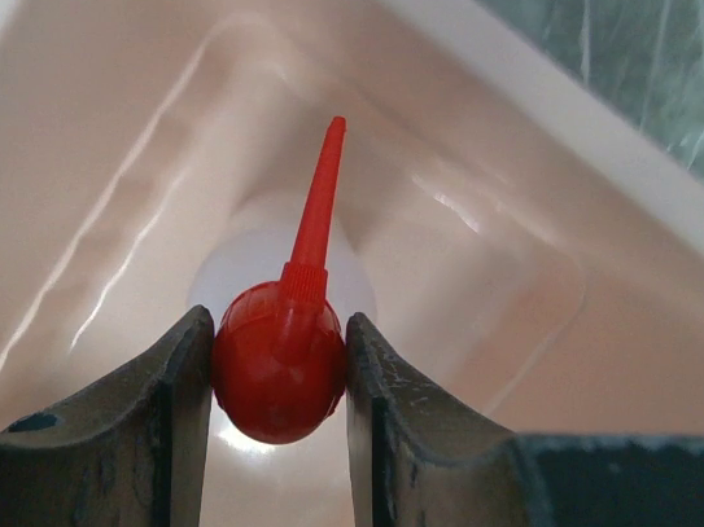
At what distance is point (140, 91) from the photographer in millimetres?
186

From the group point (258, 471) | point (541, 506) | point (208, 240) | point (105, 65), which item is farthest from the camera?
point (258, 471)

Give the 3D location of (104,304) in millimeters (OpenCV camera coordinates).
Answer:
(-121, 20, 263)

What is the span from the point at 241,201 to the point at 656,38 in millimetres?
195

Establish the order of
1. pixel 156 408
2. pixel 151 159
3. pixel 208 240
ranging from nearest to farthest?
1. pixel 156 408
2. pixel 151 159
3. pixel 208 240

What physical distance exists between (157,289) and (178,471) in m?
0.183

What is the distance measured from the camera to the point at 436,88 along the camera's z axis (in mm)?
137

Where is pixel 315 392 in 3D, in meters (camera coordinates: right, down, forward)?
(-0.008, 0.029, 0.127)

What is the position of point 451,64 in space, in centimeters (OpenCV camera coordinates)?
(2.0, -4.1, 11.5)

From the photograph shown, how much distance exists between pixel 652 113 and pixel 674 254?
15.5 centimetres

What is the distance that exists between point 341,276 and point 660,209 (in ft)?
0.538

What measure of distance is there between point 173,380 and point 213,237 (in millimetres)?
174

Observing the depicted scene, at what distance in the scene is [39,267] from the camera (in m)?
0.208

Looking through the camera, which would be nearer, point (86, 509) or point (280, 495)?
point (86, 509)

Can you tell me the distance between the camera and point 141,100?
19.1 cm

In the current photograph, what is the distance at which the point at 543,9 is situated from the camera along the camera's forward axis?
24.5 centimetres

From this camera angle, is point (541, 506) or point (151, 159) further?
point (151, 159)

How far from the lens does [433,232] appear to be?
0.262m

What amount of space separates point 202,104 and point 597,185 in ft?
0.552

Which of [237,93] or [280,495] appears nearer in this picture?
[237,93]

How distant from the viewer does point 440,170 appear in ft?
0.823

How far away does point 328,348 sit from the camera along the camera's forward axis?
129mm

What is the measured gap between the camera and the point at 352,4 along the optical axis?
12.1 centimetres
